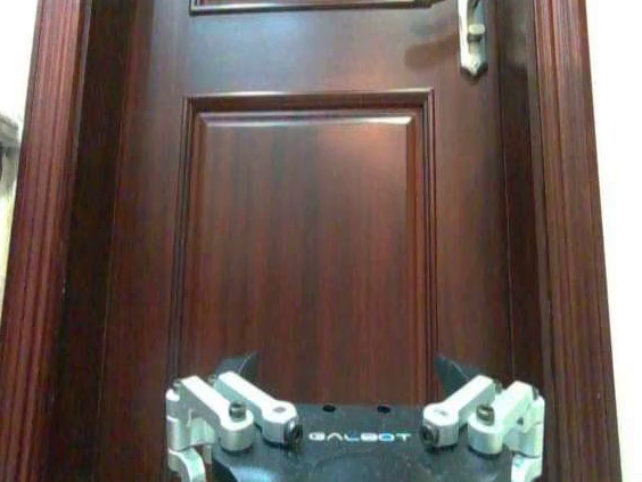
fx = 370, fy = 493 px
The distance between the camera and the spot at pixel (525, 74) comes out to 0.529 m.
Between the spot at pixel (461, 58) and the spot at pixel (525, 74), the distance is 0.119 m.
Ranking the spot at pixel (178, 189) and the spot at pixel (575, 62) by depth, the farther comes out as the spot at pixel (178, 189).
